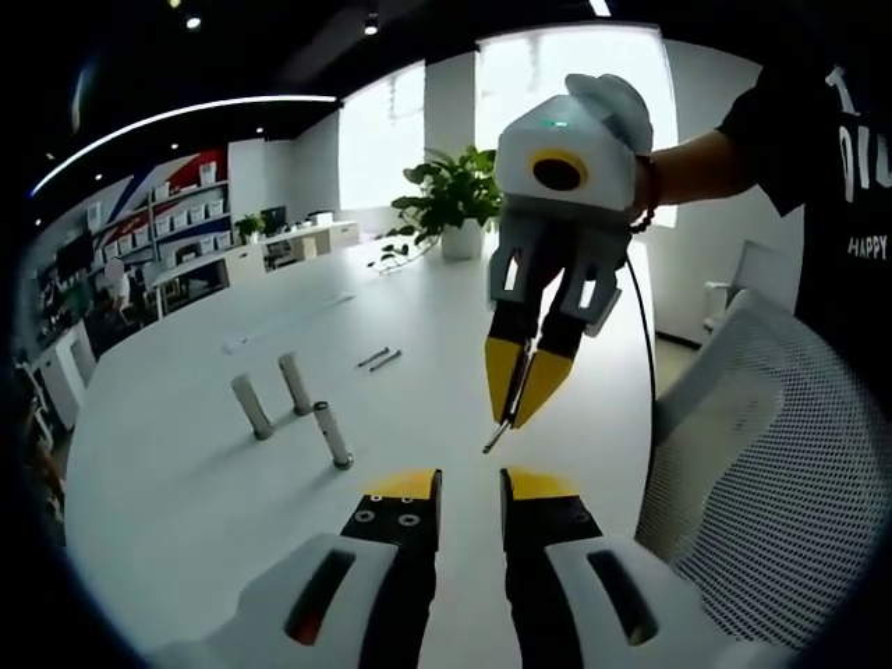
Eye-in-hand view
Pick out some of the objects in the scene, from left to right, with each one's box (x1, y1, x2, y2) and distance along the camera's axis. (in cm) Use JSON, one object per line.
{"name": "white desk", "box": [152, 222, 360, 321], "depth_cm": 211.6}
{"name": "gray metal cylinder", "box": [231, 374, 275, 440], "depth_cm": 23.3}
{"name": "green potted plant", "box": [236, 213, 265, 244], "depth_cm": 238.0}
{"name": "black computer monitor", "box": [261, 206, 287, 236], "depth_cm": 284.0}
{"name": "gray metal cylinder", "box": [279, 353, 314, 417], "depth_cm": 27.0}
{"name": "gray metal cylinder", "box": [312, 401, 354, 470], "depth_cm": 21.4}
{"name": "green potted plant", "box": [380, 146, 502, 261], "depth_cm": 77.2}

